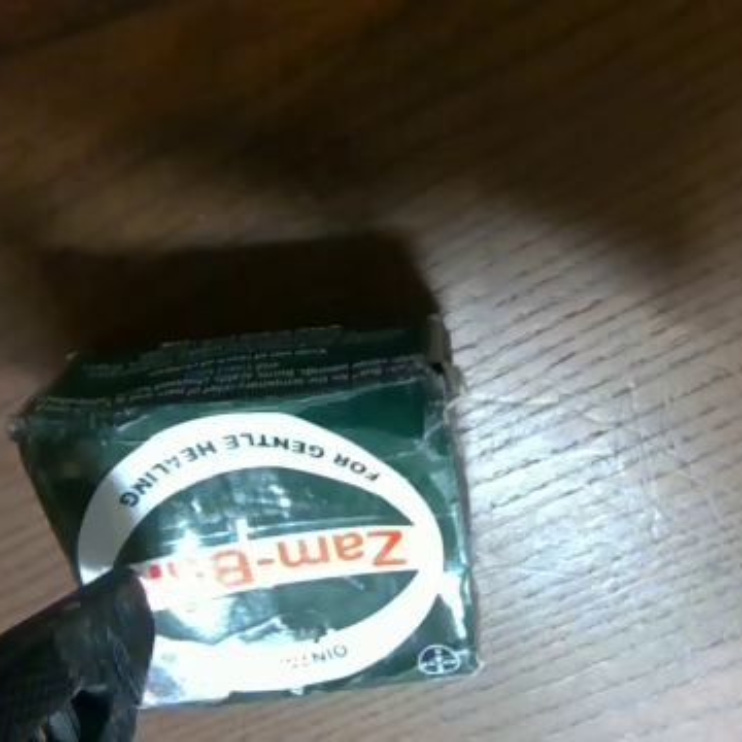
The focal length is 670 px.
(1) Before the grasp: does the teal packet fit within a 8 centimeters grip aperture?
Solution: Yes
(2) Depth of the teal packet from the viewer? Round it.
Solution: About 10 centimeters
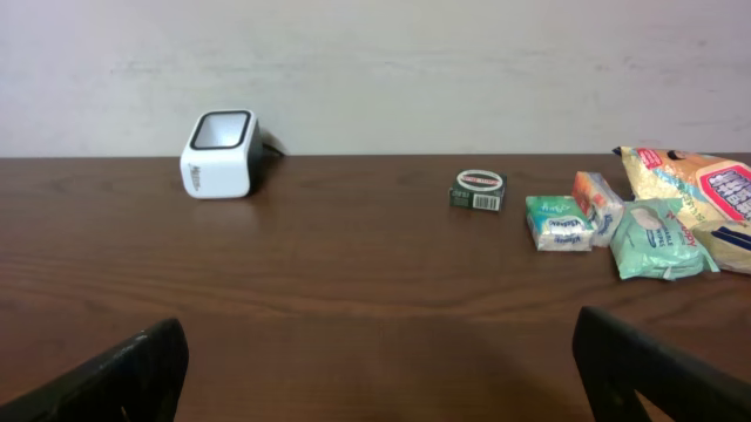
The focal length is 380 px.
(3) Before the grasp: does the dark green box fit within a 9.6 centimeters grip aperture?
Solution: Yes
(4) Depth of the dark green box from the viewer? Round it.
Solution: About 45 centimeters
